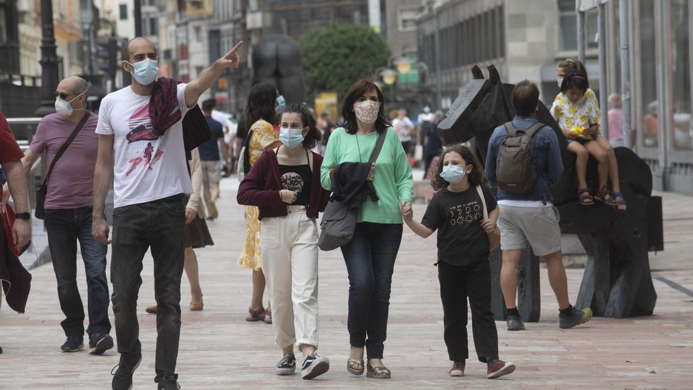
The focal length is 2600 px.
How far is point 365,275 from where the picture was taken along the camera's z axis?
1493 centimetres

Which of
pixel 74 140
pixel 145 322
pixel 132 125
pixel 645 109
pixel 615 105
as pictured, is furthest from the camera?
pixel 645 109

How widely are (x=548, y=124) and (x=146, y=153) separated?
631cm

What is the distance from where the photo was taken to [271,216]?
15.6 m

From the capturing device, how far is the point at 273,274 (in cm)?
1562

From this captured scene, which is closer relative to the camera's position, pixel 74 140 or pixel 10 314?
pixel 74 140

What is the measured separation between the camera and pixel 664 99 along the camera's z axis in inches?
1993

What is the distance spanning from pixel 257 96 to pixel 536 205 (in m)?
2.84

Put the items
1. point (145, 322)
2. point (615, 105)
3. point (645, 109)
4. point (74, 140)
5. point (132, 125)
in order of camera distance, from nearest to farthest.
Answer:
point (132, 125)
point (74, 140)
point (145, 322)
point (615, 105)
point (645, 109)

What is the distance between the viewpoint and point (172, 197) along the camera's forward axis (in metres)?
13.7

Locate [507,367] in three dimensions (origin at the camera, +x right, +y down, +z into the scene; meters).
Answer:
(0.91, 0.97, 14.70)

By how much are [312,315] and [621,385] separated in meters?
1.94

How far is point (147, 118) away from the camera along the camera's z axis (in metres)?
13.6

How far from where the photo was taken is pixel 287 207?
1556 cm

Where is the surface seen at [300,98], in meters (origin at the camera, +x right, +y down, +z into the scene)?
(-1.23, -2.55, 68.87)

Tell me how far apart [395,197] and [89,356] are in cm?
288

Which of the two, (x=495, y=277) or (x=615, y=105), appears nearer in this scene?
(x=495, y=277)

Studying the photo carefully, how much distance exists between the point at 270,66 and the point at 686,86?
74.7ft

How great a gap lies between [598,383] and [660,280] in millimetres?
10414

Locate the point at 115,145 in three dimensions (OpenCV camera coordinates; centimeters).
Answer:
(-124, -26, 1391)

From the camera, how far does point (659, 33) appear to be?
50.6 metres

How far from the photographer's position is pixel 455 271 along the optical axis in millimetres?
15195

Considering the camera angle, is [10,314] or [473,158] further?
[10,314]
